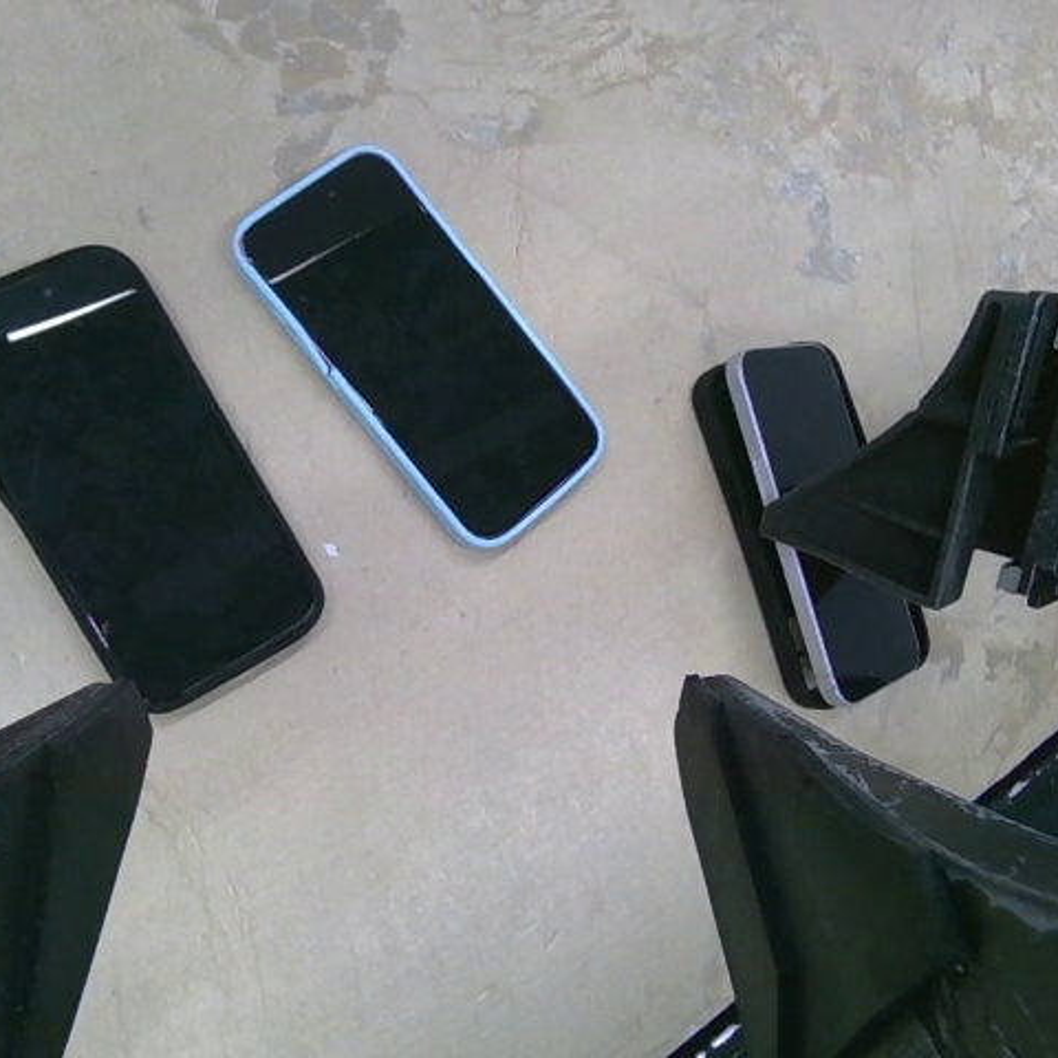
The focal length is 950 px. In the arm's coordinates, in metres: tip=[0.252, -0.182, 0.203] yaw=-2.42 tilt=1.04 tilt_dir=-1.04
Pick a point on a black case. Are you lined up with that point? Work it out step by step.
Black case: at (117, 472)
Going straight down, the gripper lands at: (269, 705)
Error right in the picture ≈ -0.054 m
Error up in the picture ≈ 0.076 m
Picture right, in the arm's axes = (cos(yaw), sin(yaw)) = (cos(-2.42), sin(-2.42)) = (-0.751, -0.661)
Picture up, in the arm's axes = (-sin(yaw), cos(yaw)) = (0.661, -0.751)
Move = error right × picture right + error up × picture up = -0.054 × (-0.751, -0.661) + 0.076 × (0.661, -0.751) = (0.091, -0.021) m
Target = tip + move = (0.252, -0.182) + (0.091, -0.021) = (0.343, -0.203) m
Distance to move = √(0.091² + (-0.021)²) = 0.093 m
Lined up (within 0.02 m)? 0.093 ≥ 0.02, so no
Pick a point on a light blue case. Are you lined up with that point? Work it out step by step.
Light blue case: at (419, 344)
Going straight down, the gripper lands at: (269, 705)
Error right in the picture ≈ 0.048 m
Error up in the picture ≈ 0.132 m
Picture right, in the arm's axes = (cos(yaw), sin(yaw)) = (cos(-2.42), sin(-2.42)) = (-0.751, -0.661)
Picture up, in the arm's axes = (-sin(yaw), cos(yaw)) = (0.661, -0.751)
Move = error right × picture right + error up × picture up = 0.048 × (-0.751, -0.661) + 0.132 × (0.661, -0.751) = (0.051, -0.131) m
Target = tip + move = (0.252, -0.182) + (0.051, -0.131) = (0.303, -0.313) m
Distance to move = √(0.051² + (-0.131)²) = 0.141 m
Lined up (within 0.02 m)? 0.141 ≥ 0.02, so no
